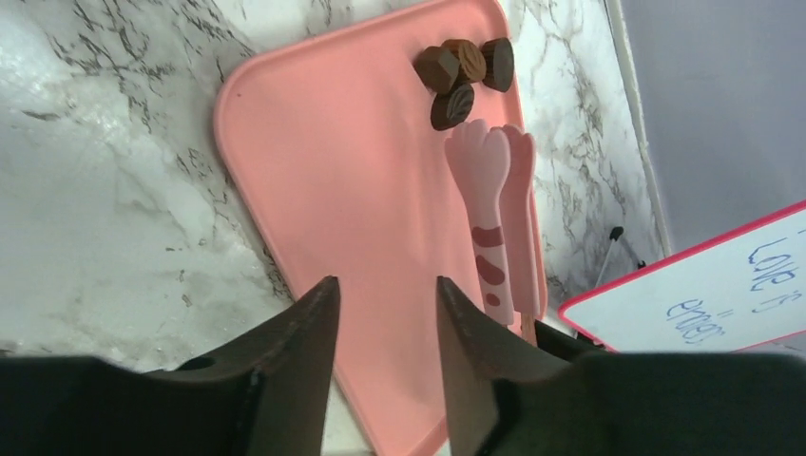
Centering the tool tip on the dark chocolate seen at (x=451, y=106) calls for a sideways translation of 4 cm to the right.
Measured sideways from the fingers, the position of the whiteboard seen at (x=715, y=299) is 34 cm to the right.
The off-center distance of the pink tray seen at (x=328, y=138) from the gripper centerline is 3 cm to the left.
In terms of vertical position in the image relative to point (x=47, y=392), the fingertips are further up.
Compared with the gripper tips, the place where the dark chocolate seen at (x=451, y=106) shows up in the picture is higher.
